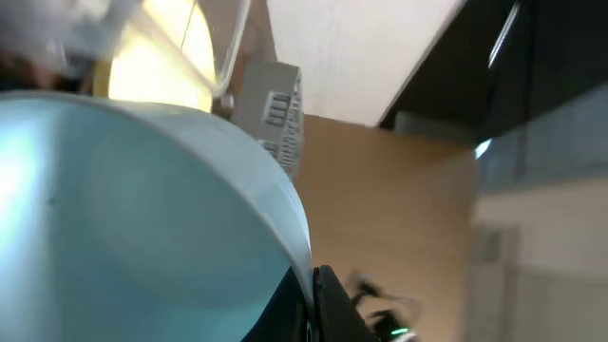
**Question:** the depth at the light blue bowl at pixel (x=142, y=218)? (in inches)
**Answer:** 5 in.

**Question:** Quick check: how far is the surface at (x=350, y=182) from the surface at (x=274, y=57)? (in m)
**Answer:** 0.57 m.

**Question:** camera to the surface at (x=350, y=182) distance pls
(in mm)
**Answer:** 1177 mm.

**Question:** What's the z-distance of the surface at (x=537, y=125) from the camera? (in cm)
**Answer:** 174 cm.

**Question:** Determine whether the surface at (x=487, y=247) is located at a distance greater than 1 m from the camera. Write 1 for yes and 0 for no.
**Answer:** 1

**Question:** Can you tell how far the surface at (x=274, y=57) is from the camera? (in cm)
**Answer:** 80 cm.

